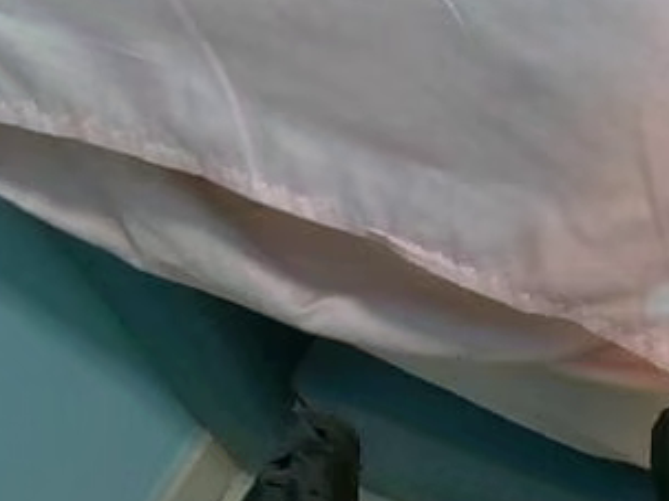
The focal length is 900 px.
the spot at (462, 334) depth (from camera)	295 mm
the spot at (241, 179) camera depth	282 mm
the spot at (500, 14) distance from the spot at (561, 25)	15 mm
